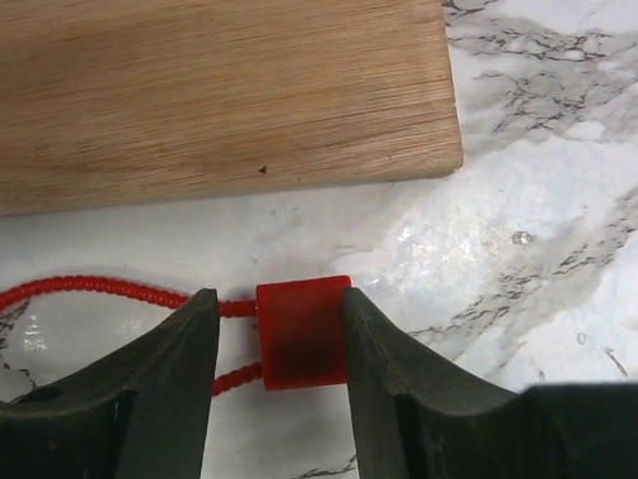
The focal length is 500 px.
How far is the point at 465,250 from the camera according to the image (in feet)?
0.576

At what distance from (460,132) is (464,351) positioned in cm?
7.5

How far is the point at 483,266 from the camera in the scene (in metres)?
0.175

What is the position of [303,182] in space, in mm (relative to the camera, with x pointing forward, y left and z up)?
(167, 5, 19)

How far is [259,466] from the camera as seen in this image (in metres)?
0.166

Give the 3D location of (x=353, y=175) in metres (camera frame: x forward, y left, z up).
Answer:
(0.166, -0.011, 0.021)

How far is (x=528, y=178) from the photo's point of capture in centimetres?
17.9

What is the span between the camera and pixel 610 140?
0.181 meters

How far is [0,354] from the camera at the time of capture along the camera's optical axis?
0.549 ft

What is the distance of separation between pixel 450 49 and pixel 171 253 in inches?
4.95

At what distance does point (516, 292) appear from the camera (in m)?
0.174

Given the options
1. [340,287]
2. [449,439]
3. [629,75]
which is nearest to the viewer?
[449,439]

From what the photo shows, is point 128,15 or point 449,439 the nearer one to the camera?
point 449,439

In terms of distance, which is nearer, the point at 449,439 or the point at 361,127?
the point at 449,439

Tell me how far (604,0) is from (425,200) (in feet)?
0.337

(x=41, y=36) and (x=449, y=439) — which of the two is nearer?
(x=449, y=439)

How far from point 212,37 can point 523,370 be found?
15.6 centimetres

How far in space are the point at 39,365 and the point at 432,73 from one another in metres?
0.168

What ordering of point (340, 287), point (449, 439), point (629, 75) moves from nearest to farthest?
1. point (449, 439)
2. point (340, 287)
3. point (629, 75)

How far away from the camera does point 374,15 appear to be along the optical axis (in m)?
0.171

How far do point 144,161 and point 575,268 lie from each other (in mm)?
153

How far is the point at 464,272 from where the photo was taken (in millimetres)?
175

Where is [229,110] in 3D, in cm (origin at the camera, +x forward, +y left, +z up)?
(16.6, 3.0, 4.3)
